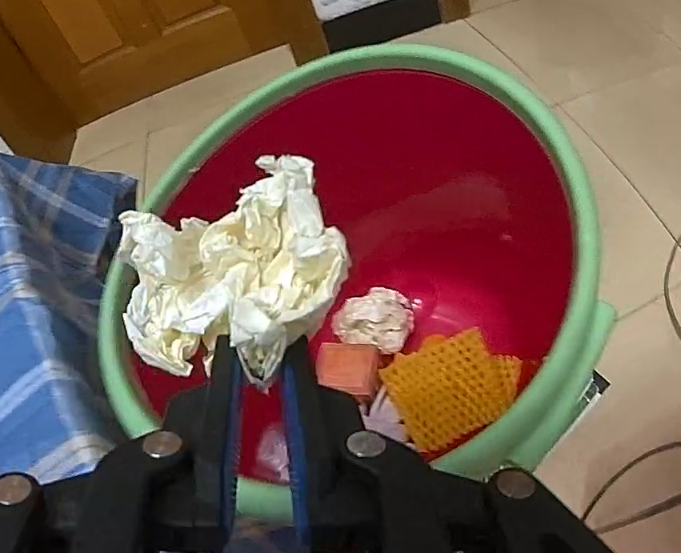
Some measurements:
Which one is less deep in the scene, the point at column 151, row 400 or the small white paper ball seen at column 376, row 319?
point at column 151, row 400
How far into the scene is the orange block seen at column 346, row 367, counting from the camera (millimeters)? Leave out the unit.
405
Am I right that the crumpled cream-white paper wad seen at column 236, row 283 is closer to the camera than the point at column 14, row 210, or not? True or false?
True.
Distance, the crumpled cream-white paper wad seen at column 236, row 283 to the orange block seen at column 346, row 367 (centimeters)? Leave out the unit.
29.3
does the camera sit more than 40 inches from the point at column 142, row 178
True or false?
True.
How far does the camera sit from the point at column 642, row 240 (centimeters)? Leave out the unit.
74.8
